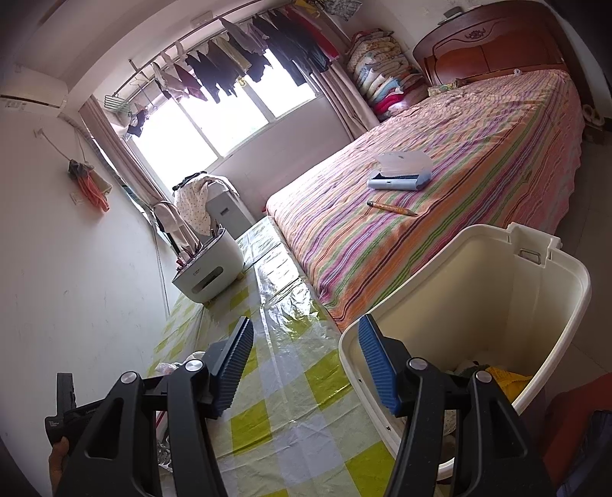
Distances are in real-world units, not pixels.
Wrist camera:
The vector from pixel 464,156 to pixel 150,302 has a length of 1393 millimeters.
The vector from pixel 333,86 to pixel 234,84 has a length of 1152 millimeters.
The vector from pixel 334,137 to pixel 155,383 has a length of 3045 millimeters.
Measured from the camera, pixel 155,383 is 67 millimeters away.
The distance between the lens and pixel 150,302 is 1033 millimeters.
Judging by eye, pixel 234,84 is 1855 millimeters from the camera.
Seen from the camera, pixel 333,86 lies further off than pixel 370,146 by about 1238 millimeters.
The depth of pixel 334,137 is 2636 millimeters.
